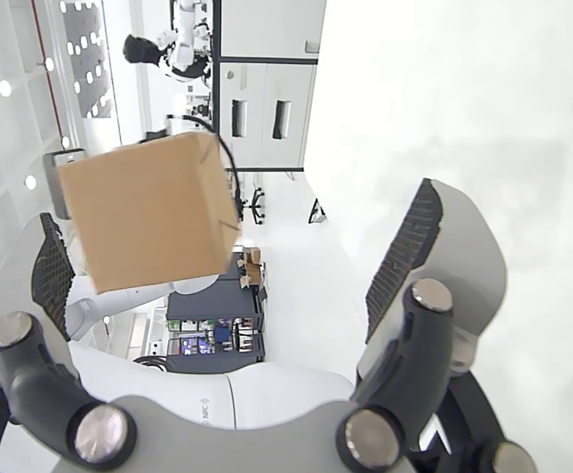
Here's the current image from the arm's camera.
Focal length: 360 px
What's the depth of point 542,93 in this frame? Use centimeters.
25.7
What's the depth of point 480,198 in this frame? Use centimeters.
32.9
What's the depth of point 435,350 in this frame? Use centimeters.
7.3
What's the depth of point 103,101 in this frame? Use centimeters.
621.3
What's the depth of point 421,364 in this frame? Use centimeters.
7.0
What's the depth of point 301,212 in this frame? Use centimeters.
348.8
